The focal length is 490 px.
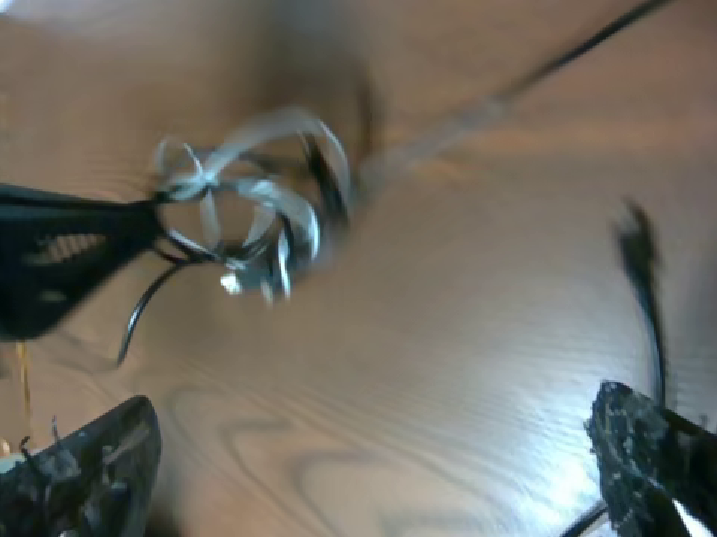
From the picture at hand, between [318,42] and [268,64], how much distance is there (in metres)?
0.055

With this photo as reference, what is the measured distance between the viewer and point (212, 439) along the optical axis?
1.518 feet

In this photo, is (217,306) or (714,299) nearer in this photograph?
(714,299)

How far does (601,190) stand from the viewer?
0.211 metres

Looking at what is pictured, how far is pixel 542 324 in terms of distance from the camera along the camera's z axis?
23.5 cm

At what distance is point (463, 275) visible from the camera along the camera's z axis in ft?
0.859

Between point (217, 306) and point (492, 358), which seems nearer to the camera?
point (492, 358)

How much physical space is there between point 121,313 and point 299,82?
395 mm

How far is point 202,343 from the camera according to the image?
460mm

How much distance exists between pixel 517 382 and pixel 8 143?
989 millimetres

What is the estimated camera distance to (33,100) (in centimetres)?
74.7

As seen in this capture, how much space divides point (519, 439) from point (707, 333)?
0.102 metres

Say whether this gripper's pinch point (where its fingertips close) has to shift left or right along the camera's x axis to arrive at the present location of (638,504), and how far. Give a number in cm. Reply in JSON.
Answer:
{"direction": "right", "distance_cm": 4.7}

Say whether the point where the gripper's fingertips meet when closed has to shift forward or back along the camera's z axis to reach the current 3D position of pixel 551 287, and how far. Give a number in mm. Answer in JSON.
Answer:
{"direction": "forward", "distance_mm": 135}

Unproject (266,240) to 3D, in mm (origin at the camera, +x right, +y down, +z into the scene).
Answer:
(-71, -21, 376)

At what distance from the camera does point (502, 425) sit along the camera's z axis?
25.4 centimetres

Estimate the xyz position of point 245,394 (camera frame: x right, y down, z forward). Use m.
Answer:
(-0.097, 0.108, 0.417)

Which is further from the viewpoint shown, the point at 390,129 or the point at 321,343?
the point at 321,343

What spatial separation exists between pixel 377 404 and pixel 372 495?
0.065 metres

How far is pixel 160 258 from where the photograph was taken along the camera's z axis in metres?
0.503

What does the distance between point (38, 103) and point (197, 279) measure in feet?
1.683

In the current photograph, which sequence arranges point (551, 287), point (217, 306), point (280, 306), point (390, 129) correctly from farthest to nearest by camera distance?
point (217, 306), point (280, 306), point (390, 129), point (551, 287)

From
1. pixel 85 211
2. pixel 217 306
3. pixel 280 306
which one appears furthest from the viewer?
pixel 217 306

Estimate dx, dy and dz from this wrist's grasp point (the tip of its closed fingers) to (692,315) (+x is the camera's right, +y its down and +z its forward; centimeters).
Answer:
(13.4, -1.5, 9.7)

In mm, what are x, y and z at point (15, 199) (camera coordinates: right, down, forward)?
(-169, -34, 238)

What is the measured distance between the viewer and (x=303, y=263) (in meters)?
0.350

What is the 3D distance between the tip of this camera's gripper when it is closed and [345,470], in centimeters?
26.7
